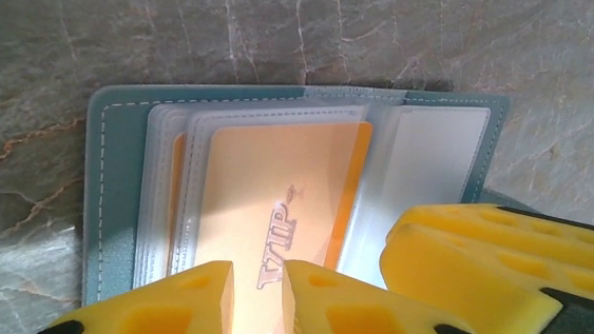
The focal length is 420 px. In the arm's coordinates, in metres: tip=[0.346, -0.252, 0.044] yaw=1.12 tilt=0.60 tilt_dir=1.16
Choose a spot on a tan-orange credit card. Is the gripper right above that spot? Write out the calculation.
Tan-orange credit card: pixel (282, 182)
Going straight down, the gripper lands at: (217, 235)
Error right in the image ≈ 0.020 m
Error up in the image ≈ 0.009 m
Image right, in the arm's axes = (cos(yaw), sin(yaw)) = (cos(1.12), sin(1.12)) = (0.436, 0.900)
Image up, in the arm's axes = (-sin(yaw), cos(yaw)) = (-0.900, 0.436)
Move = error right · image right + error up · image up = 0.020 · (0.436, 0.900) + 0.009 · (-0.900, 0.436) = (0.001, 0.022) m
New position = tip + move = (0.346, -0.252) + (0.001, 0.022) = (0.347, -0.230) m
Distance to move = √(0.001² + 0.022²) = 0.022 m
Lined up (within 0.02 m)? 0.022 ≥ 0.02, so no
